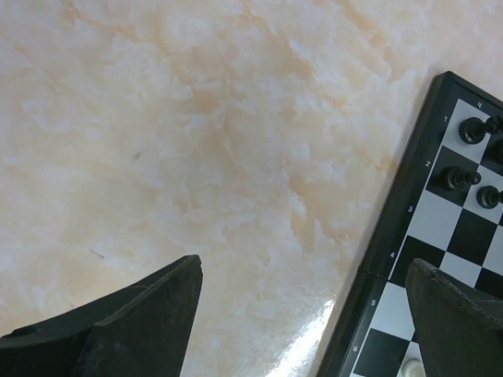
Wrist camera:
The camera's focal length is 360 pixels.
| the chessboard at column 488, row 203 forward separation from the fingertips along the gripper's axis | 0.085m |
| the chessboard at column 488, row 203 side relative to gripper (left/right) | right |
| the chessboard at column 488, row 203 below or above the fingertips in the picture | above |
